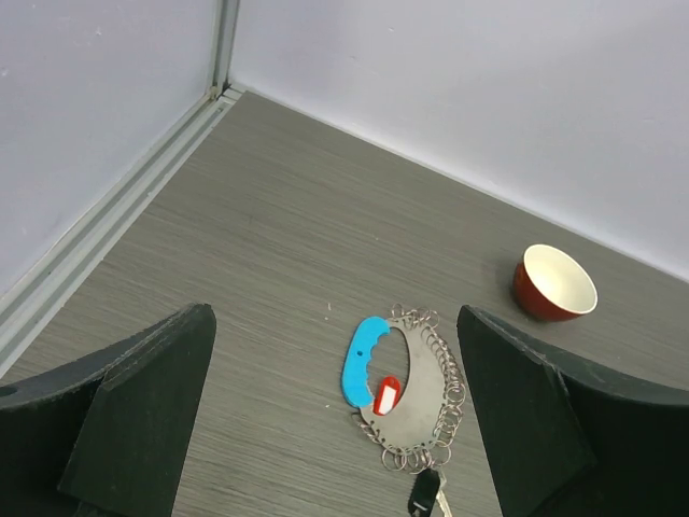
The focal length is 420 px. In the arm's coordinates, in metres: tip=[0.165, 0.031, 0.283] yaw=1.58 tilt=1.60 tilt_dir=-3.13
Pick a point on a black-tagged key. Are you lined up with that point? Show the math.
Black-tagged key: pixel (426, 485)
Spot straight below the gripper: (232, 491)
Offset right in the image ≈ 0.178 m
Offset up in the image ≈ 0.015 m
Image right, in the arm's axes = (cos(yaw), sin(yaw)) = (cos(1.58), sin(1.58)) = (-0.009, 1.000)
Image up, in the arm's axes = (-sin(yaw), cos(yaw)) = (-1.000, -0.009)
Move = offset right × image right + offset up × image up = 0.178 × (-0.009, 1.000) + 0.015 × (-1.000, -0.009) = (-0.017, 0.178) m
Target = tip + move = (0.165, 0.031) + (-0.017, 0.178) = (0.148, 0.209) m
Length of the move = √((-0.017)² + 0.178²) = 0.179 m
Lined up (within 0.02 m)? 0.179 ≥ 0.02, so no
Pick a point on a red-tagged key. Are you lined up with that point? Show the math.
Red-tagged key: pixel (391, 388)
Spot straight below the gripper: (232, 491)
Offset right in the image ≈ 0.148 m
Offset up in the image ≈ 0.107 m
Image right, in the arm's axes = (cos(yaw), sin(yaw)) = (cos(1.58), sin(1.58)) = (-0.009, 1.000)
Image up, in the arm's axes = (-sin(yaw), cos(yaw)) = (-1.000, -0.009)
Move = offset right × image right + offset up × image up = 0.148 × (-0.009, 1.000) + 0.107 × (-1.000, -0.009) = (-0.108, 0.147) m
Target = tip + move = (0.165, 0.031) + (-0.108, 0.147) = (0.057, 0.178) m
Length of the move = √((-0.108)² + 0.147²) = 0.182 m
Lined up (within 0.02 m)? 0.182 ≥ 0.02, so no
